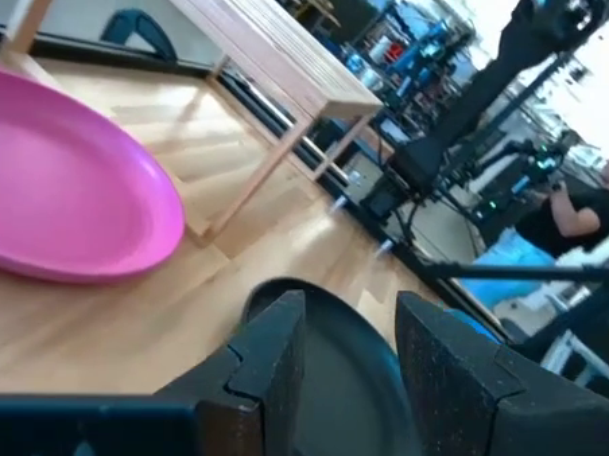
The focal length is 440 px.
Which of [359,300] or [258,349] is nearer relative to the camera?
[258,349]

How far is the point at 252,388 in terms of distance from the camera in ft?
0.20

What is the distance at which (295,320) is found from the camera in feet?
0.28

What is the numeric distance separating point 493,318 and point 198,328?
0.66 m

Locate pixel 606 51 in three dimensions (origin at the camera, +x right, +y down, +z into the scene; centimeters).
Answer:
(234.9, -137.0, 330.4)

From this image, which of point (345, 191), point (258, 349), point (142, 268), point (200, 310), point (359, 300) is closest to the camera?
point (258, 349)

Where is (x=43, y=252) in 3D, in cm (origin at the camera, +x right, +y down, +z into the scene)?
(-15.7, 1.5, 26.6)

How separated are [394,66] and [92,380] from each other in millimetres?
3143

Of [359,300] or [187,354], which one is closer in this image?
[187,354]

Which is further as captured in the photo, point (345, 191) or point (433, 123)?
point (345, 191)

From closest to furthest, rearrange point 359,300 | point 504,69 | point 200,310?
point 200,310 < point 359,300 < point 504,69

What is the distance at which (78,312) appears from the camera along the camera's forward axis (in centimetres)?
25.8

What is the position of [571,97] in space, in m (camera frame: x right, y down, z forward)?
(2.138, -1.044, 3.411)

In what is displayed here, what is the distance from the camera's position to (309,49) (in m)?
0.48

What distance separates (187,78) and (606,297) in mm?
740

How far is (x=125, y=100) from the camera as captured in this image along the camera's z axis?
0.49m

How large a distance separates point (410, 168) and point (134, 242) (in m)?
0.48

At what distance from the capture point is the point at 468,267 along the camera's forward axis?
0.73m

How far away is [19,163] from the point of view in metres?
0.31

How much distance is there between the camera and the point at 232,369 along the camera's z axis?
66mm

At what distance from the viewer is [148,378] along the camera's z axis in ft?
0.84

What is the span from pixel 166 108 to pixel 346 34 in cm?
323.0

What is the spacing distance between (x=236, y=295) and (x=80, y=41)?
34.1cm
